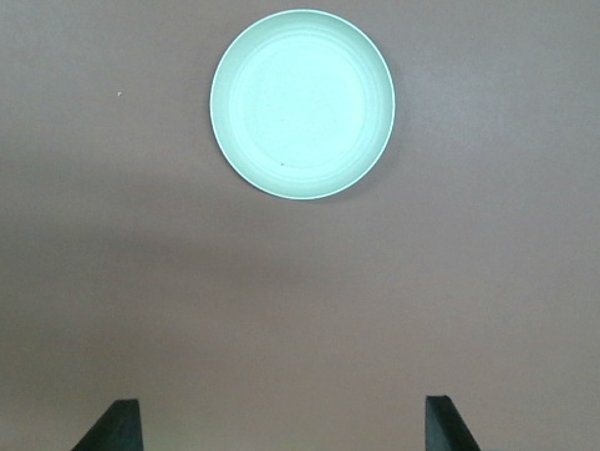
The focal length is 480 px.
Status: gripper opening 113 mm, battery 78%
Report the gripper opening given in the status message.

113 mm

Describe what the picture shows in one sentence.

A pale green round plate sits empty on a plain brownish-grey surface, with two dark gripper tips visible at the bottom edge.

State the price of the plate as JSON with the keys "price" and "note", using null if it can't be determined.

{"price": null, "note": "The price can't be told from the photo."}

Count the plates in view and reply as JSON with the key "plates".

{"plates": 1}

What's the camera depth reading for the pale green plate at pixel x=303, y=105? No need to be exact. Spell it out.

six hundred six millimetres

